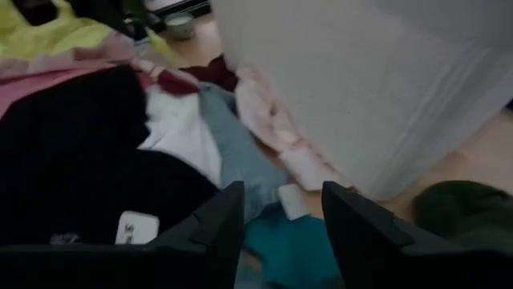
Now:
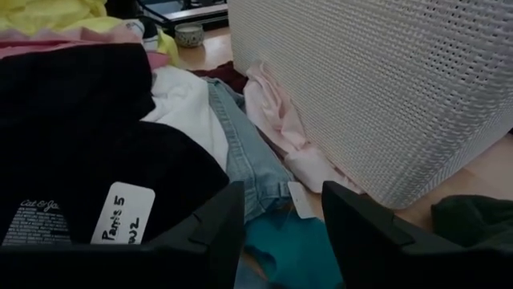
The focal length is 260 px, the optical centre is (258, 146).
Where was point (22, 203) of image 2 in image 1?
[51, 238]
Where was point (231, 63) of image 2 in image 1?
[222, 57]
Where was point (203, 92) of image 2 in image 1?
[194, 109]
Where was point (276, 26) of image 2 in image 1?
[258, 30]
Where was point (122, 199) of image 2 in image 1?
[131, 227]
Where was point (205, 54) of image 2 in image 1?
[198, 44]
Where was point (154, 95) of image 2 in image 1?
[148, 119]
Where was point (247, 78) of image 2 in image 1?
[237, 78]
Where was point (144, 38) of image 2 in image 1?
[136, 40]
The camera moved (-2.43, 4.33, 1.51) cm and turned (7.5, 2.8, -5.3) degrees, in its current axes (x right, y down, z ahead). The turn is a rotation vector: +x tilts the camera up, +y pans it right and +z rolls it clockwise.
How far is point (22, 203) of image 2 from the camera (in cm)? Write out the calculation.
In image 1: (51, 238)
Lens distortion: small
With the camera's turn undone = (51, 238) rotated by (-7.5, -2.8, 5.3) degrees = (7, 261)
Shift in y = 261 - 203 = 58 px
Pixels from centre = 261 - 146 = 115 px
Depth = (focal length × move down - pixels from centre × move ahead) / shift = (260 × 4.33 - 115 × 1.51) / 58 = (1125.8 - 173.65) / 58 = 952.15 / 58 = 16.4 cm
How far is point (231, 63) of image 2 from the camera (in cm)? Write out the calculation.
In image 1: (222, 57)
Lens distortion: small
With the camera's turn undone = (222, 57) rotated by (-7.5, -2.8, 5.3) degrees = (217, 90)
Shift in y = 90 - 63 = 27 px
Pixels from centre = 90 - 146 = -56 px
Depth = (focal length × move down - pixels from centre × move ahead) / shift = (260 × 4.33 - (-56) × 1.51) / 27 = (1125.8 - (-84.56)) / 27 = 1210.36 / 27 = 44.8 cm
